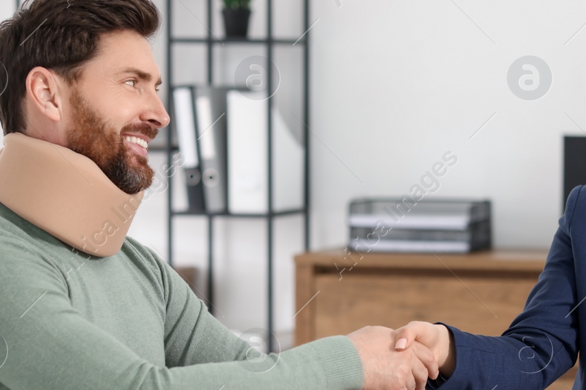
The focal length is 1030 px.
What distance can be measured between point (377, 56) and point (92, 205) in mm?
2249

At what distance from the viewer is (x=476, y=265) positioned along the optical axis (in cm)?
303

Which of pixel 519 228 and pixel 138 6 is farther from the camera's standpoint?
pixel 519 228

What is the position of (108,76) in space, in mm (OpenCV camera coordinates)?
(-275, -178, 1582)

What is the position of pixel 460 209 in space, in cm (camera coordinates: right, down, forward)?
(53, 4, 322)

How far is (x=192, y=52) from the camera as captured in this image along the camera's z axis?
12.5ft

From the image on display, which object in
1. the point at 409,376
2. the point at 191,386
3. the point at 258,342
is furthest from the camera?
the point at 258,342

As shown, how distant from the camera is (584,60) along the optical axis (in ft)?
10.7

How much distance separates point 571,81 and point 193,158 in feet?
4.20

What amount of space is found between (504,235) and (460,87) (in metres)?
0.53

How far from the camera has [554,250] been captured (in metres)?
1.92

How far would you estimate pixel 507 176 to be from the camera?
11.2 ft

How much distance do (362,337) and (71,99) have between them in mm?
551

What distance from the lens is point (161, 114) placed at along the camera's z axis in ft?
5.40

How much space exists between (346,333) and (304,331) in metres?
0.15

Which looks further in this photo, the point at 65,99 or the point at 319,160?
the point at 319,160

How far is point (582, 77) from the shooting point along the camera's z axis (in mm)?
3272

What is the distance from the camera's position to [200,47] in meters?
3.82

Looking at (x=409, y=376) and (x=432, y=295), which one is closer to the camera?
(x=409, y=376)

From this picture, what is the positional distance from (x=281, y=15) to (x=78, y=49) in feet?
7.27

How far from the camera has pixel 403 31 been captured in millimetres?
3524

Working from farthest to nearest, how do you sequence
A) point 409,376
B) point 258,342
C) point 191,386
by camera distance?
point 258,342, point 409,376, point 191,386

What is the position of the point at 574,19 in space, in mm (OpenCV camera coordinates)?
(914, -574, 3293)
